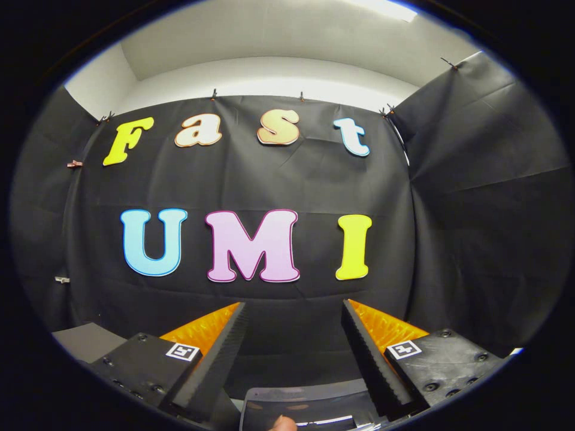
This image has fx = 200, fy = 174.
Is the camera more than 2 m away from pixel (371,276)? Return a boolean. False
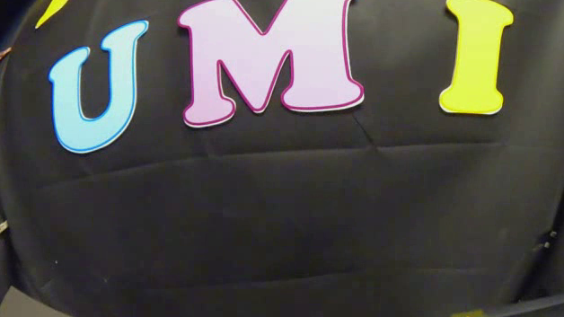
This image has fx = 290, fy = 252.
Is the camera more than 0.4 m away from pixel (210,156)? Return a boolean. True
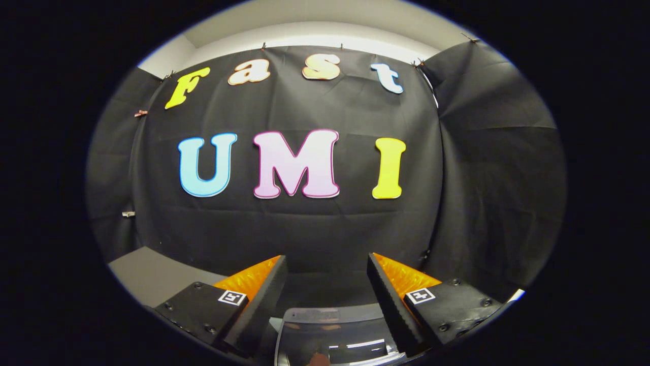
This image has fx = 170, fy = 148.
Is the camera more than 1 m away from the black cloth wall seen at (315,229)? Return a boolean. False
